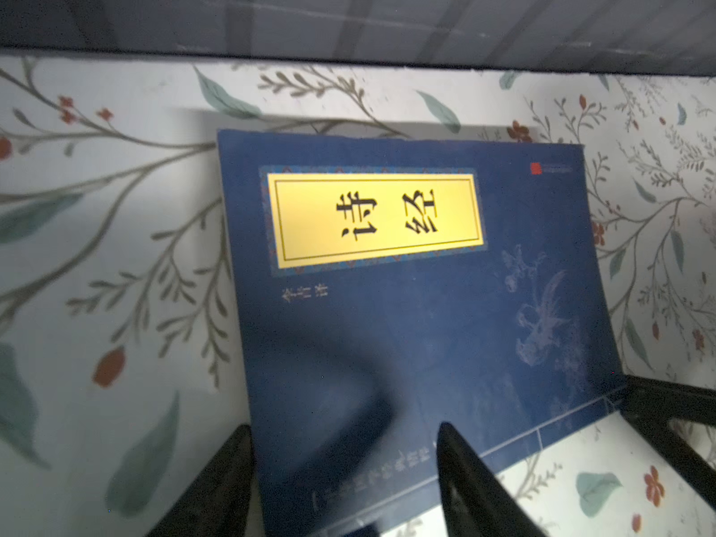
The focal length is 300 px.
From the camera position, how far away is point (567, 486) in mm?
148

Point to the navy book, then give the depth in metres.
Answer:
(415, 298), 0.118 metres

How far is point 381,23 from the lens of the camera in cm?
15.8

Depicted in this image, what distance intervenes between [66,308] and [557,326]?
7.59 inches

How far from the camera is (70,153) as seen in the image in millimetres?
93

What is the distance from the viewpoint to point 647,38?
0.785ft

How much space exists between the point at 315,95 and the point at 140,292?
0.10 meters

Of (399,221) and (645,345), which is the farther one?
(645,345)

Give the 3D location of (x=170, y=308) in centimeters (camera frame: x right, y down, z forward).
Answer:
(-6.2, 1.2, 9.6)

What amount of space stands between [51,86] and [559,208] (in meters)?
0.22

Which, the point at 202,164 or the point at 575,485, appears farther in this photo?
the point at 575,485

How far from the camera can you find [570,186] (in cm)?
16.7

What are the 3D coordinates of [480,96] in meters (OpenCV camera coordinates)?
(0.071, -0.094, 0.180)

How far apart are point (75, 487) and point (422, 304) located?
0.12 meters

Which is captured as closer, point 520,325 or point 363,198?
point 363,198

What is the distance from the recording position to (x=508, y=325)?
135 mm

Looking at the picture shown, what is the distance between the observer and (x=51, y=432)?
0.08 m

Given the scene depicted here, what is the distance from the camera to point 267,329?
9.4cm
